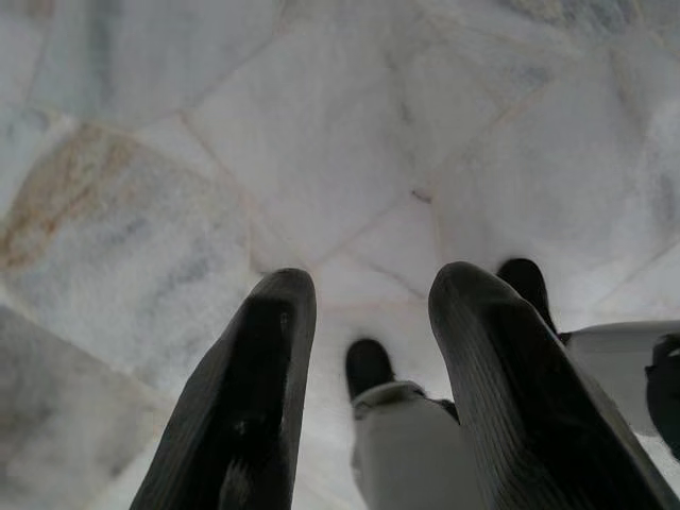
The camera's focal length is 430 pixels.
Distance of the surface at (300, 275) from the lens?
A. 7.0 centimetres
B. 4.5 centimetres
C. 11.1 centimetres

C. 11.1 centimetres

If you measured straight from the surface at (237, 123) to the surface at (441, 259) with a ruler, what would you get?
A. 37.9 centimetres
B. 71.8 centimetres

A. 37.9 centimetres

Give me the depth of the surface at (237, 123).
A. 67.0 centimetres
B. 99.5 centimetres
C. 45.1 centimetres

A. 67.0 centimetres

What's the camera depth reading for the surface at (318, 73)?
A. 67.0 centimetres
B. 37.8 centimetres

A. 67.0 centimetres

